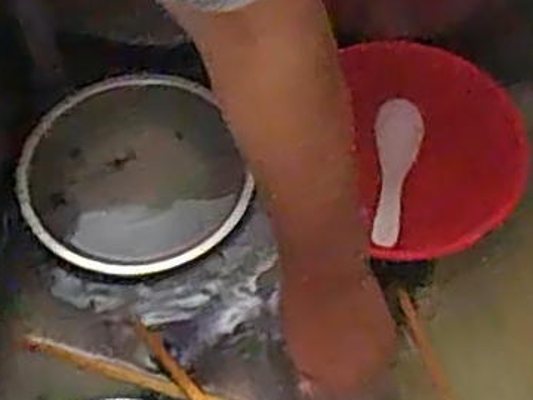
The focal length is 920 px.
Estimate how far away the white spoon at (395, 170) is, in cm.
67.8
